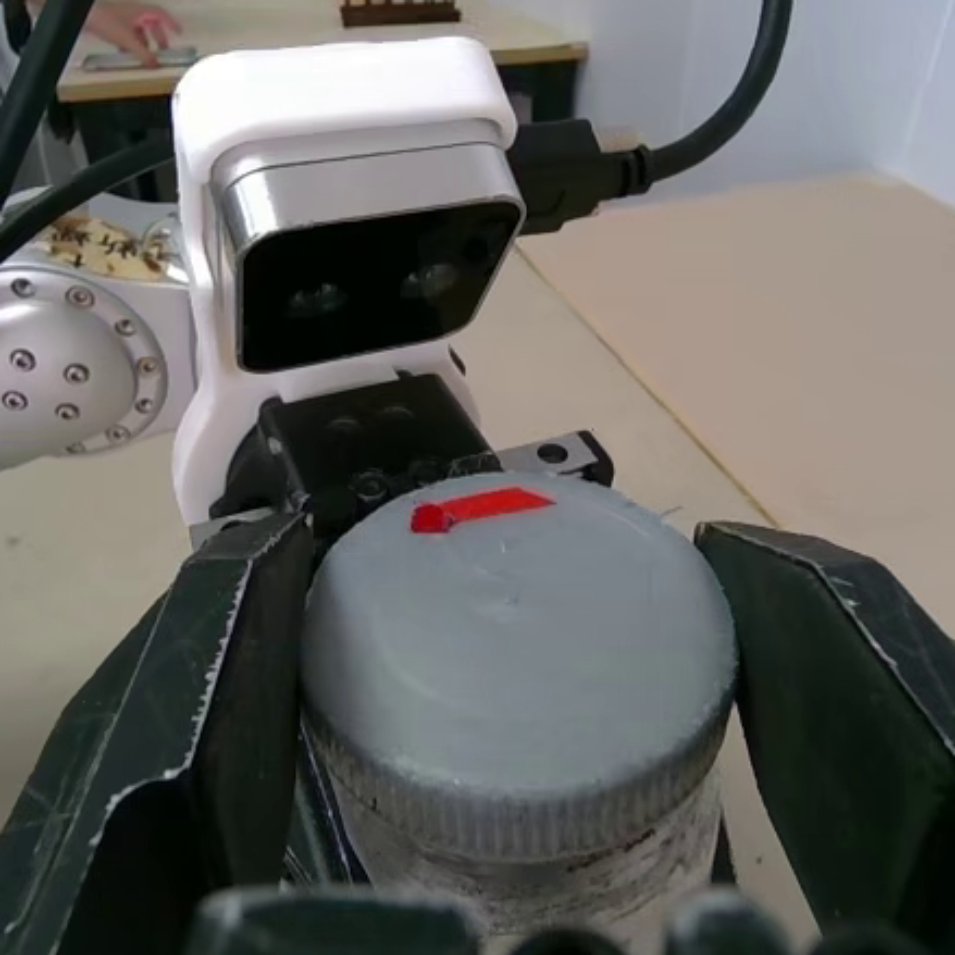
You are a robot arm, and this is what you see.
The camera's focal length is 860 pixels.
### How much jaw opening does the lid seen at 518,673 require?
It measures about 4.4 centimetres.

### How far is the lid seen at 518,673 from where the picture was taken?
Approximately 8.6 centimetres.

